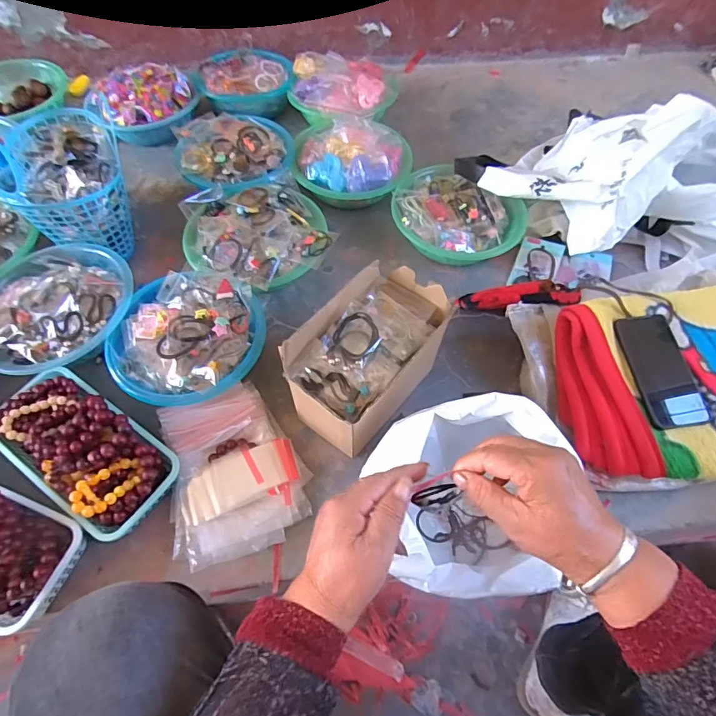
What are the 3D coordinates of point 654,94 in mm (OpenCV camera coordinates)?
(775, -690, 1185)

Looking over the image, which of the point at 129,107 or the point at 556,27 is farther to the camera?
the point at 556,27

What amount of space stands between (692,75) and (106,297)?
154.6 centimetres

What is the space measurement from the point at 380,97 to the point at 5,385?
0.880 m

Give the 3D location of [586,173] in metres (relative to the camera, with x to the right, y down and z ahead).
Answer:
(0.391, -0.315, 0.775)

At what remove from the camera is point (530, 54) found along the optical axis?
123.5 cm

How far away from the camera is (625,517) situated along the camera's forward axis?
24.46 inches

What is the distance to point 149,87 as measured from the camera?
0.945 meters

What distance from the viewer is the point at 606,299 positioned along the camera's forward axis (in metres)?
0.669

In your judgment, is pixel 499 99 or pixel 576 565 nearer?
pixel 576 565

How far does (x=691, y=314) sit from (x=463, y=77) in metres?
0.867

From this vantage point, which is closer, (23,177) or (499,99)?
(23,177)

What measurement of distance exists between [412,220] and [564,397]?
38.7 centimetres

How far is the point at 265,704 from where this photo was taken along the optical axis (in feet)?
0.886

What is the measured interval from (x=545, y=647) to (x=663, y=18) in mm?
1549

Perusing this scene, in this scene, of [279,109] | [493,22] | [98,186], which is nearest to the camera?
[98,186]

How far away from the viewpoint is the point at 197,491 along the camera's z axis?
1.989 ft

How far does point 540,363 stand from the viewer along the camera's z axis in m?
0.668

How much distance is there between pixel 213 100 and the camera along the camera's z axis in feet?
3.279

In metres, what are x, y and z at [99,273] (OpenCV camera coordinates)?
(-0.404, -0.131, 0.708)

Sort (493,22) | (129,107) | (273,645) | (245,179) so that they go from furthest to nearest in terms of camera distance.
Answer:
(493,22)
(129,107)
(245,179)
(273,645)

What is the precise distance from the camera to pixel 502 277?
83.7 centimetres

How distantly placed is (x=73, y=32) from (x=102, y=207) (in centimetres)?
67.5
